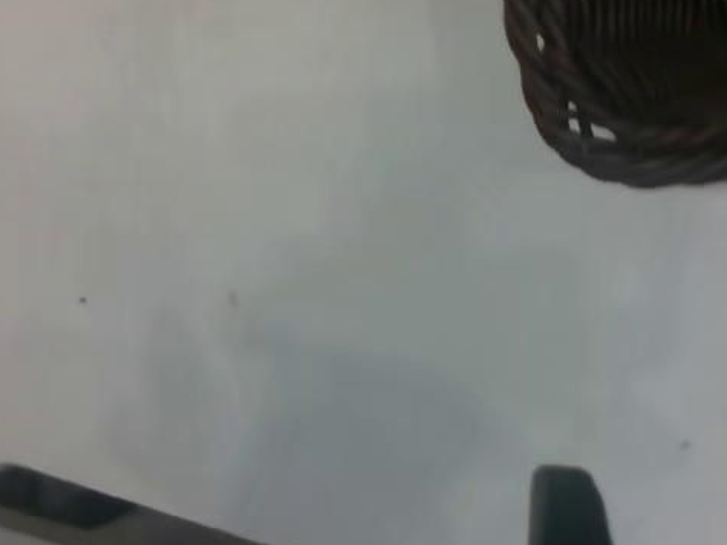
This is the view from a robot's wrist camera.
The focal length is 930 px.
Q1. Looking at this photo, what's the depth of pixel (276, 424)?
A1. 0.390 m

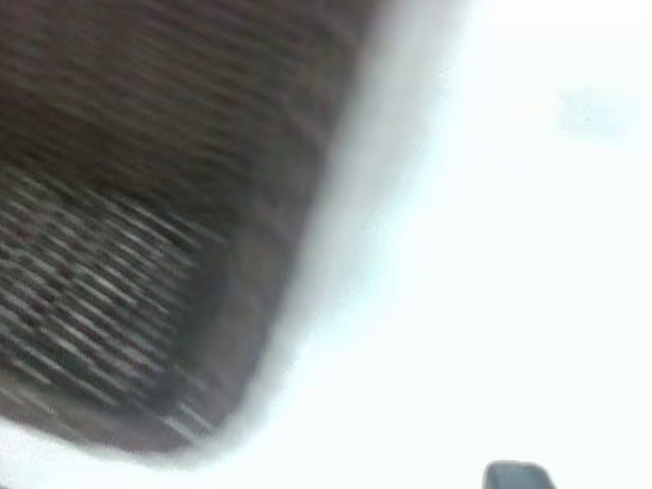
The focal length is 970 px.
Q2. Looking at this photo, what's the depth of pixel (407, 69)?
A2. 0.310 m

